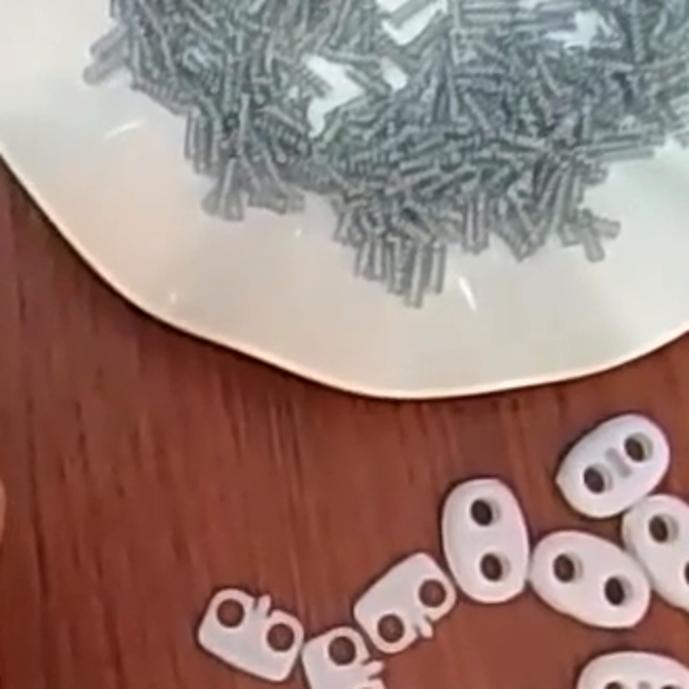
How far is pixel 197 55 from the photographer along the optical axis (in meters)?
0.28

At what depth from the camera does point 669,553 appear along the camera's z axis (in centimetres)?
27.6

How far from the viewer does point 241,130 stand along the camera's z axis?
0.901 feet

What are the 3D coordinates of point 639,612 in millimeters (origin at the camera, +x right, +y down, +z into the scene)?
(55, 50, 274)

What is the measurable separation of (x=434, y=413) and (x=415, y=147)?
53 millimetres

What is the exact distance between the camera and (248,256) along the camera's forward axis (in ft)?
0.87

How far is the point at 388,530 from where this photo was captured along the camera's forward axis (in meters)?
0.28

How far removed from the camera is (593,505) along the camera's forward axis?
0.909 feet

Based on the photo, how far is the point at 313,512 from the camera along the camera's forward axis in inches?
10.85

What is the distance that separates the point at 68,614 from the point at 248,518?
0.127 feet

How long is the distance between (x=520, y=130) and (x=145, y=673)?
0.13 meters

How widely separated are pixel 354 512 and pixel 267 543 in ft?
0.06

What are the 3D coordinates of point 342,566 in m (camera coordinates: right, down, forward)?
(-0.001, 0.042, 0.273)

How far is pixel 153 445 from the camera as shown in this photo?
10.91 inches

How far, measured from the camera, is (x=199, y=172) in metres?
0.27

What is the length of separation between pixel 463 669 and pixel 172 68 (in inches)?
5.09

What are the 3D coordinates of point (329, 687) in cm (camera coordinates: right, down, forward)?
(-0.3, 6.3, 26.6)

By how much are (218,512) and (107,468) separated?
0.077ft
